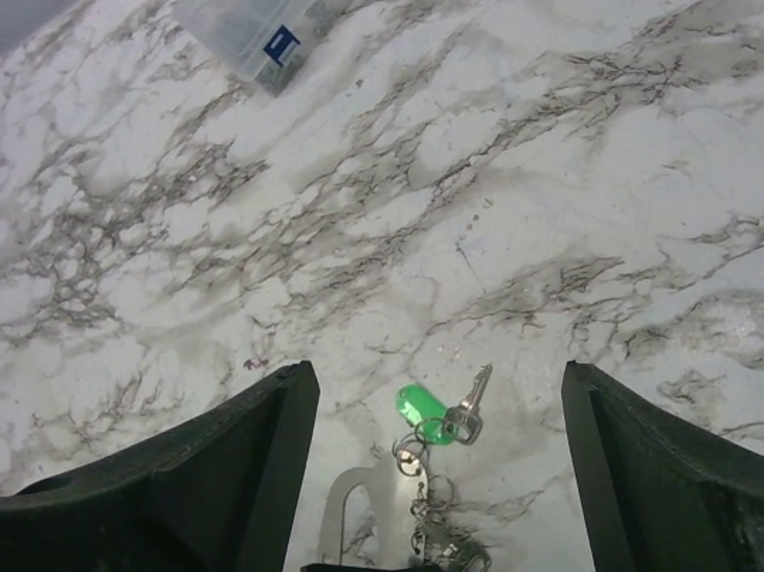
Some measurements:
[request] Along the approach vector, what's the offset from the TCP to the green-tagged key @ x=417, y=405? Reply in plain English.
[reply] Measured along the approach axis, the fingertips are short of the green-tagged key @ x=417, y=405 by 107 mm.
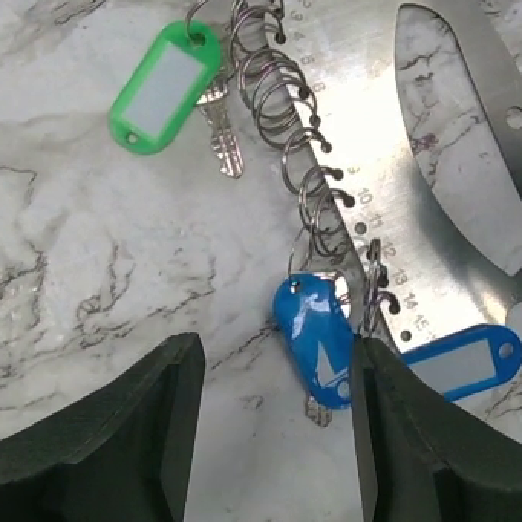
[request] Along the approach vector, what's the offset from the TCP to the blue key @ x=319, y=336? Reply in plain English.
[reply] Measured along the approach axis, the fingertips are short of the blue key @ x=319, y=336 by 32 mm.
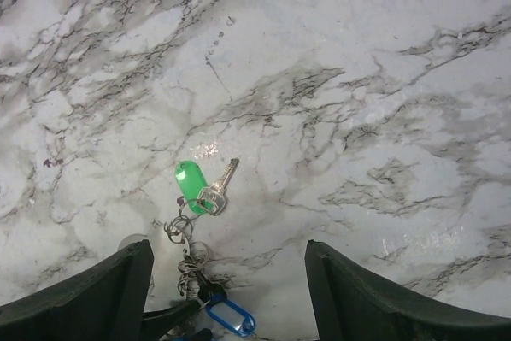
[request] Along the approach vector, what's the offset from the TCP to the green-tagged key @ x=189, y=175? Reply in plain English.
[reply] Measured along the approach axis, the fingertips are short of the green-tagged key @ x=189, y=175 by 128 mm.
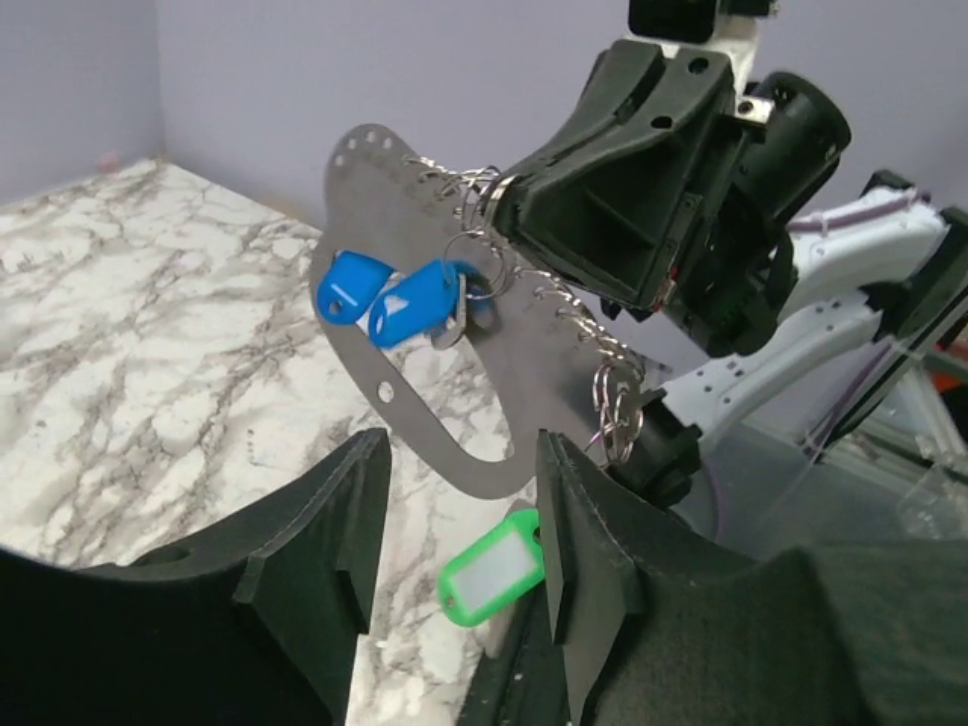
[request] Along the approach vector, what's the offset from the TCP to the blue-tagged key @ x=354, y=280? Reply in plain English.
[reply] Measured along the approach axis, the fingertips are short of the blue-tagged key @ x=354, y=280 by 85 mm.
